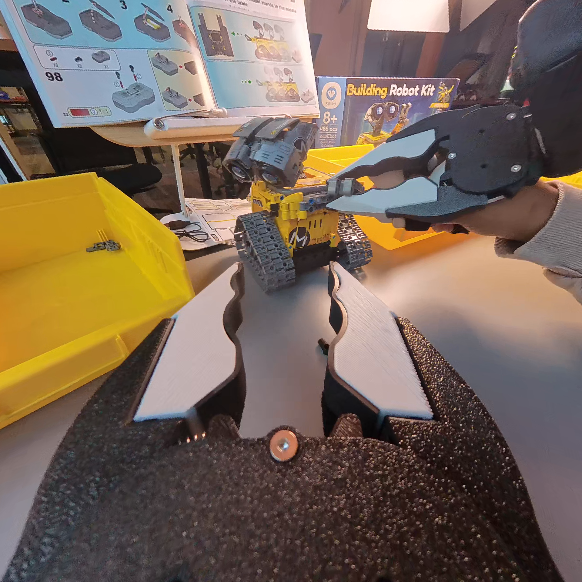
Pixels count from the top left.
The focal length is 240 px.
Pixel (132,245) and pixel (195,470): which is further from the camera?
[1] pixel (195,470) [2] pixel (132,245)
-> [2]
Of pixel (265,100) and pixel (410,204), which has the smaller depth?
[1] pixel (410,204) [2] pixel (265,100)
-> [1]
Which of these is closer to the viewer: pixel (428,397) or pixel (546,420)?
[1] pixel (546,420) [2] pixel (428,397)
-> [2]
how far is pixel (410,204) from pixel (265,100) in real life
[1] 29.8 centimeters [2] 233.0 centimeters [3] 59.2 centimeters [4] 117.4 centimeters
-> [1]
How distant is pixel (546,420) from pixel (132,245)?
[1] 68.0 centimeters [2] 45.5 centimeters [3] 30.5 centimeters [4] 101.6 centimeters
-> [2]
